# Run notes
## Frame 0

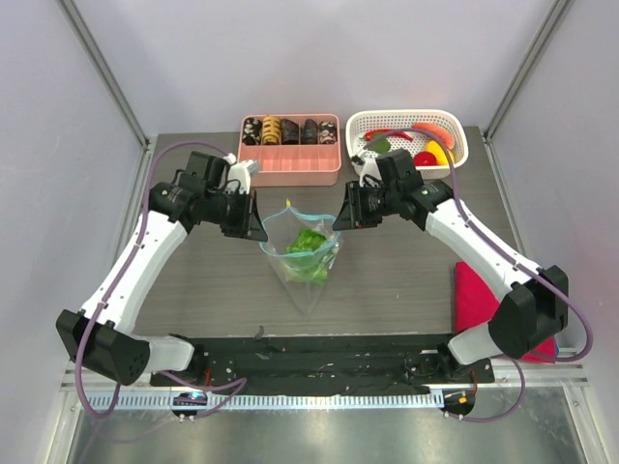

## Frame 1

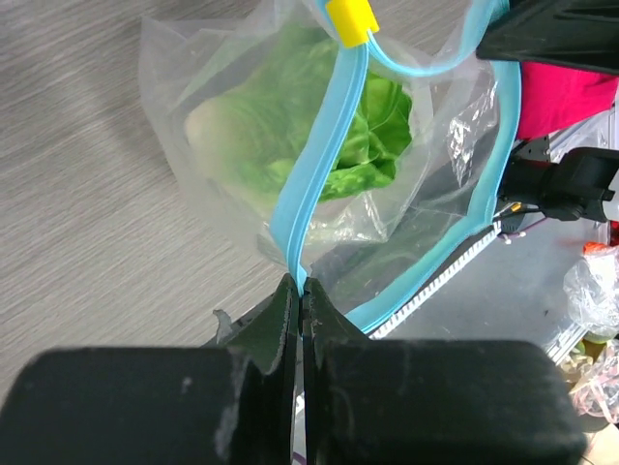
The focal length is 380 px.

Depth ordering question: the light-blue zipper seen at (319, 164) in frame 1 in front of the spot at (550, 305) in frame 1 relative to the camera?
Yes
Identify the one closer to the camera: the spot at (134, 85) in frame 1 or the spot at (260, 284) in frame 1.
The spot at (134, 85) in frame 1
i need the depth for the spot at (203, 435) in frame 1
29 millimeters
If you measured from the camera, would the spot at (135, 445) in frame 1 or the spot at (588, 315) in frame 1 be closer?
The spot at (135, 445) in frame 1
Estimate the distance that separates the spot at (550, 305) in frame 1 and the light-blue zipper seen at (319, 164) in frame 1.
809 millimeters
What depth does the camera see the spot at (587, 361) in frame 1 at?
1170 millimeters
